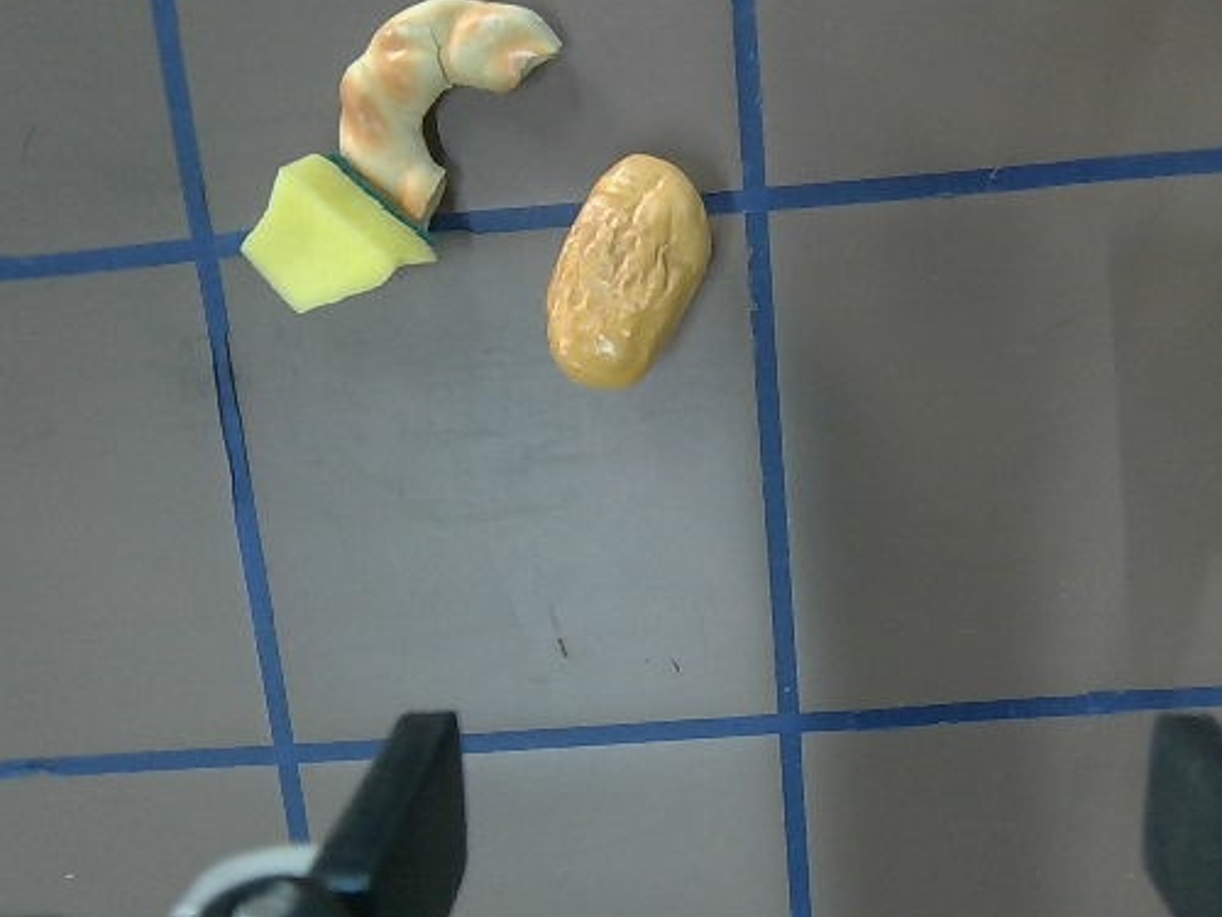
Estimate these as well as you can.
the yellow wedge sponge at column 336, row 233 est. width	53 millimetres
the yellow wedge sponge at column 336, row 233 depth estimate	437 millimetres
